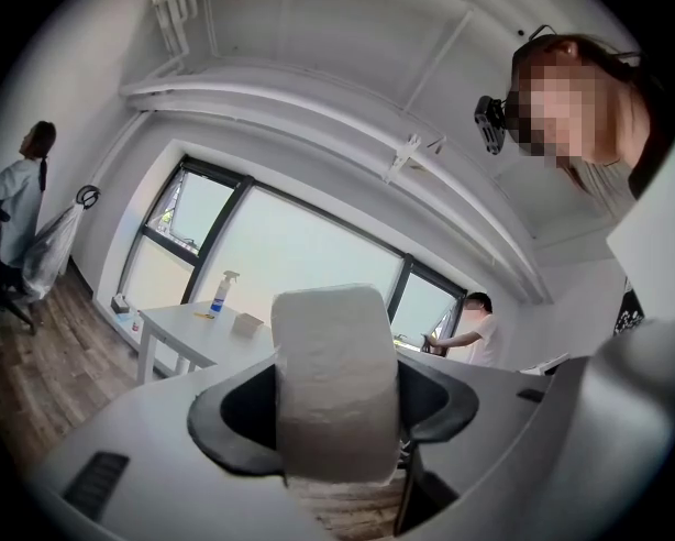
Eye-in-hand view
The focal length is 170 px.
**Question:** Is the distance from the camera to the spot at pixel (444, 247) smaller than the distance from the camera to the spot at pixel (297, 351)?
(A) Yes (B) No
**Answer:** (B)

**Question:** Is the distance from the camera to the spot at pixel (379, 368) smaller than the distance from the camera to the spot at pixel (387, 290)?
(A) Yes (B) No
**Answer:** (A)

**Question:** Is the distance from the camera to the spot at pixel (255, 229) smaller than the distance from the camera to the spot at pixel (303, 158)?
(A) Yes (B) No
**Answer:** (B)

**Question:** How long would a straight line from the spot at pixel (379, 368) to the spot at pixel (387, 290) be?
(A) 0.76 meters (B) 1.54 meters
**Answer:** (B)

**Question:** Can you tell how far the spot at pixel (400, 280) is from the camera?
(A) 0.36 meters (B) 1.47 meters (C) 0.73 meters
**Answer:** (B)

